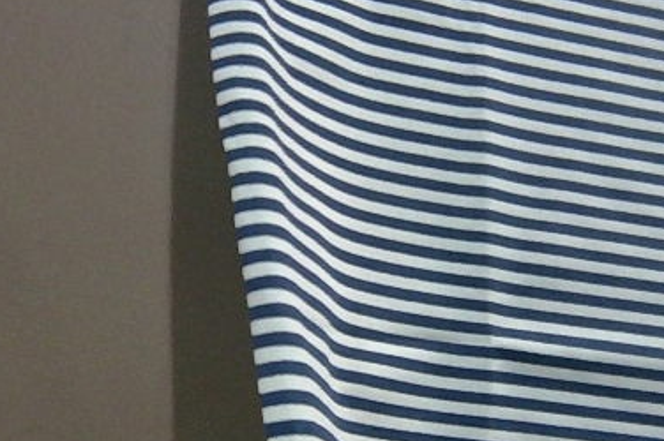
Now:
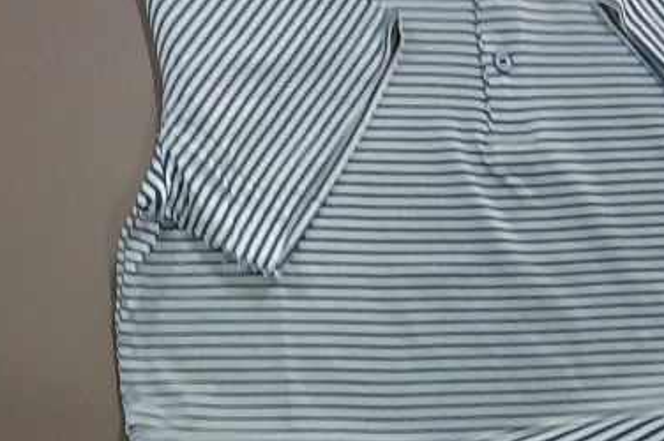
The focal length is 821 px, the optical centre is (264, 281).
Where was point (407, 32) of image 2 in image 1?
out of view
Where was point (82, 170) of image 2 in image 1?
out of view
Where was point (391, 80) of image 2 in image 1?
out of view
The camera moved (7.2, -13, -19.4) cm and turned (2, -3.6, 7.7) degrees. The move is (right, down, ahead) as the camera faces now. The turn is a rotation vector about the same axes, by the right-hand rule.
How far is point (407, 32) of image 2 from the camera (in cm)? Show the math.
In image 1: out of view, so can't triangulate
Depth by eye ≈ 46.7 cm
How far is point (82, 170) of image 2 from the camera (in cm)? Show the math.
In image 1: out of view, so can't triangulate
Depth by eye ≈ 43.8 cm
